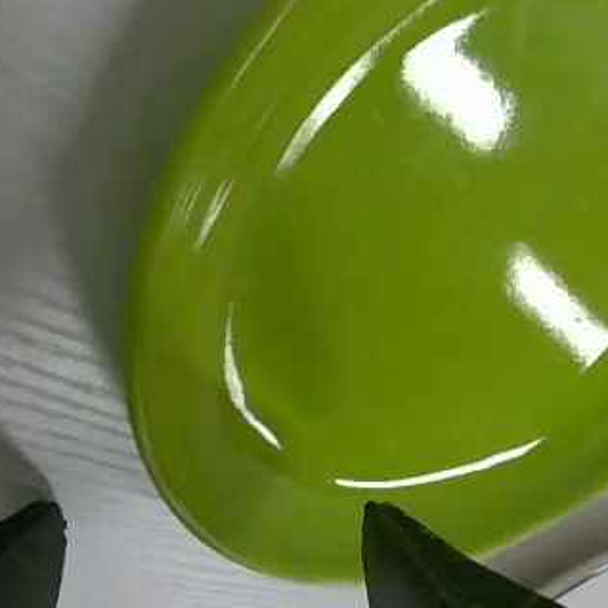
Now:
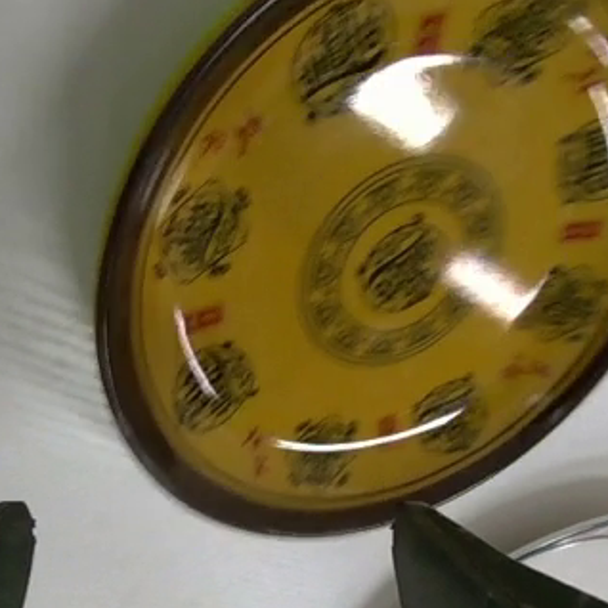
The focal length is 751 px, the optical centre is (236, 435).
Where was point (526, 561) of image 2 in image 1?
[572, 580]
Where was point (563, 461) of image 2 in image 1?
out of view
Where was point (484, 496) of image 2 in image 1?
hidden
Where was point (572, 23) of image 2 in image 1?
out of view
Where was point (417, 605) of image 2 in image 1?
on the gripper
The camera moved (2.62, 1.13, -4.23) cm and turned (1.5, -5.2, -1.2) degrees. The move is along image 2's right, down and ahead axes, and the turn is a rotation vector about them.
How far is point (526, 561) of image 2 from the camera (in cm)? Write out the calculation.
Match in image 1: (572, 580)
Lens distortion: small
With the camera's turn undone = (572, 580) rotated by (-1.5, 5.2, 1.2) degrees = (656, 616)
Shift in x = 656 - 526 = 130 px
Pixels from centre = 656 - 236 = 420 px
Depth = (focal length * move right - pixels from centre * move ahead) / shift = (751 * 2.62 - 420 * (-4.23)) / 130 = (1967.62 - (-1776.6)) / 130 = 3744.22 / 130 = 28.8 cm
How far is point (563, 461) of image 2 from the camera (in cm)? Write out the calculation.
Match in image 1: out of view, so can't triangulate
Estimated depth ≈ 26.6 cm
